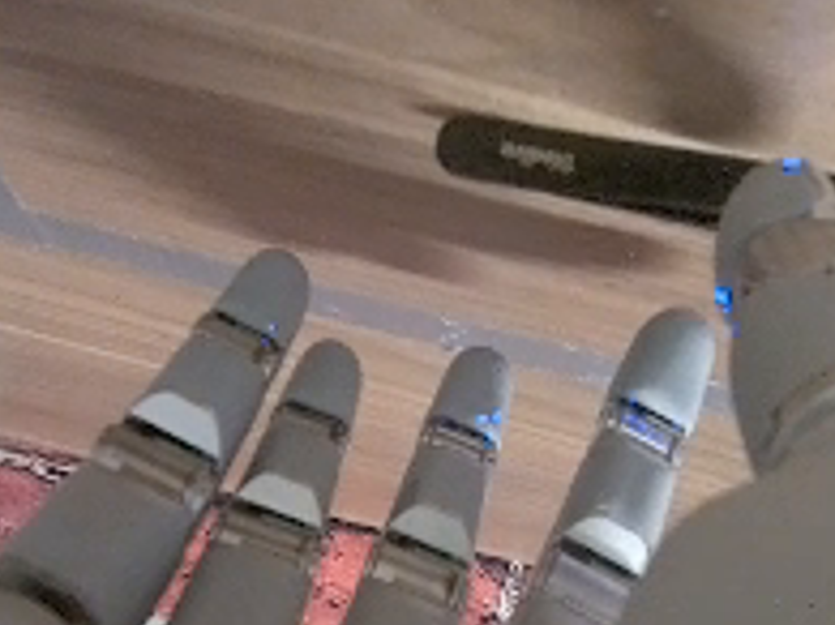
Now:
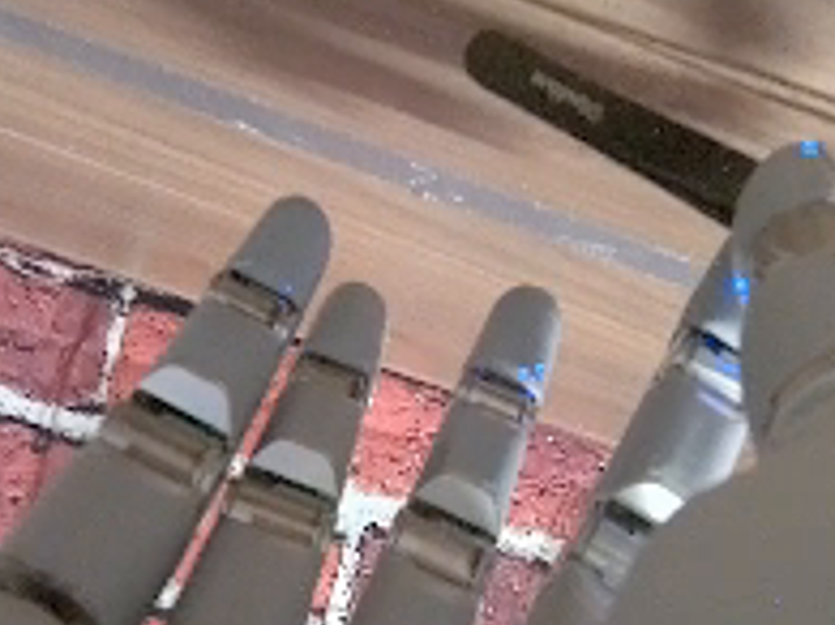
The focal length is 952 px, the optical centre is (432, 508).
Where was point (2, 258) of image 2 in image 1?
[28, 467]
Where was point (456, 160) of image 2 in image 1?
[485, 311]
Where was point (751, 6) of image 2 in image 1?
[774, 126]
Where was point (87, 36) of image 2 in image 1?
[132, 234]
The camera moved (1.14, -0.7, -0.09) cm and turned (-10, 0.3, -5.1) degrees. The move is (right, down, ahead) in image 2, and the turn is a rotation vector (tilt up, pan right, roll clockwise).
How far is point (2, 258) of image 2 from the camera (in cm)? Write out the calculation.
Match in image 1: (28, 467)
Lens distortion: small, but non-square pixels can throw off triangulation
Depth ≈ 48.8 cm
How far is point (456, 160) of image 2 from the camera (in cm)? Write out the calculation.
Match in image 1: (485, 311)
Lens distortion: small, but non-square pixels can throw off triangulation
Depth ≈ 20.9 cm
